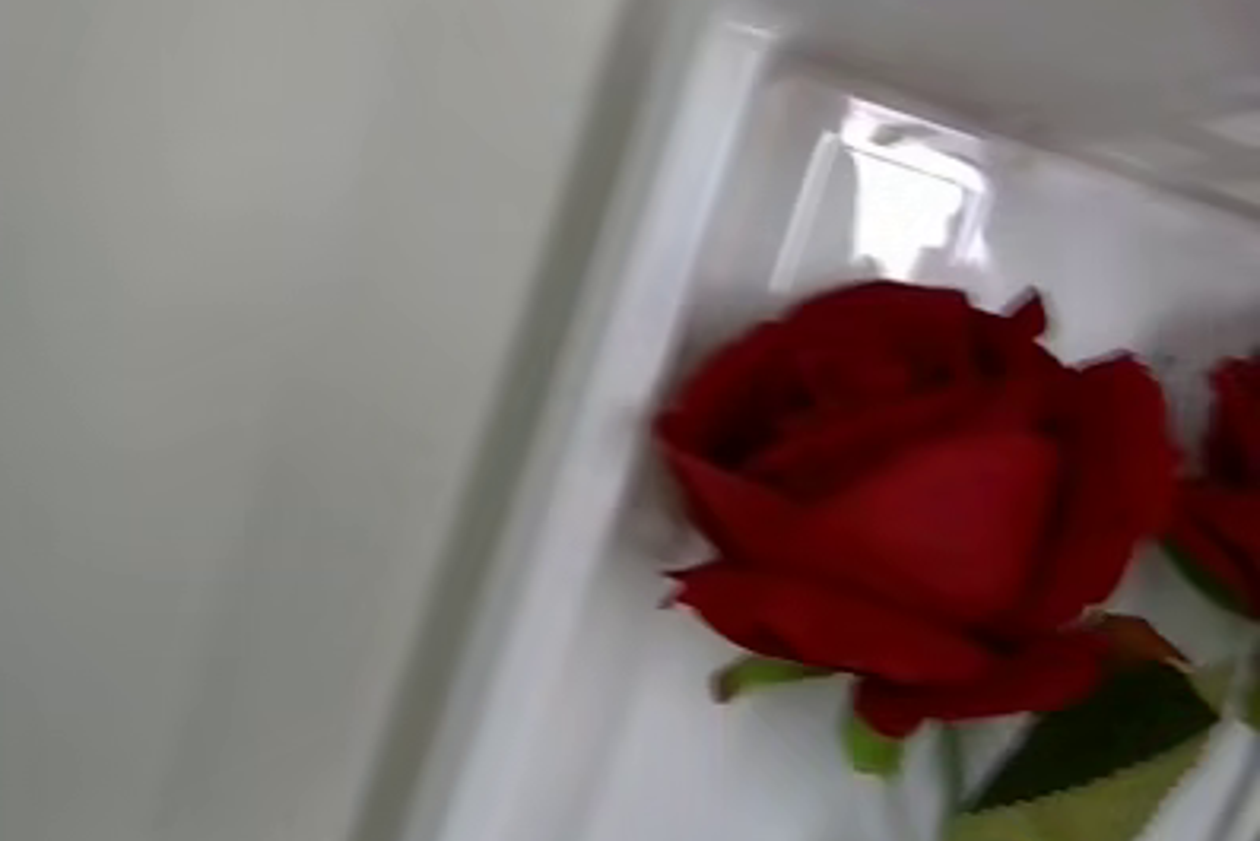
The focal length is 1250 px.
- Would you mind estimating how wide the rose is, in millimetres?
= 75
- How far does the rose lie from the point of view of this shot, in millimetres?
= 192
